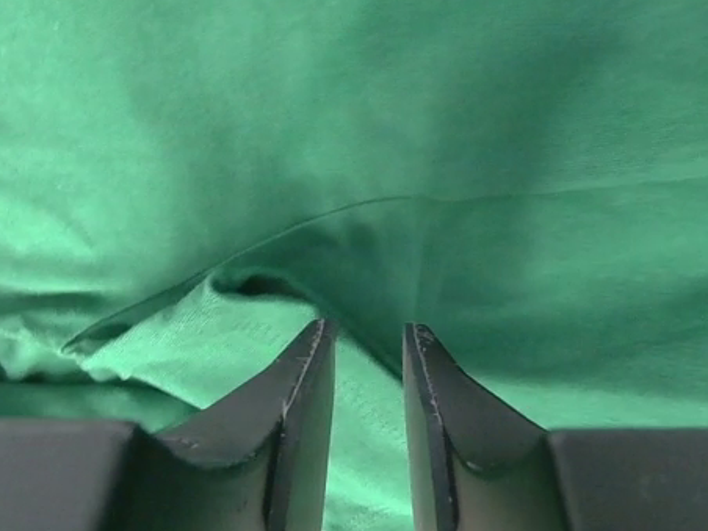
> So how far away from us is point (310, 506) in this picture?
Depth: 0.097 metres.
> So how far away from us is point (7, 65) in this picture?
Depth: 0.163 metres.
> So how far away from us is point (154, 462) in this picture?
Depth: 0.040 metres.
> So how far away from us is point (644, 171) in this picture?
Depth: 0.121 metres.
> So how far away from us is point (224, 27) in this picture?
Depth: 0.136 metres.
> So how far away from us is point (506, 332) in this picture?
Depth: 0.153 metres.
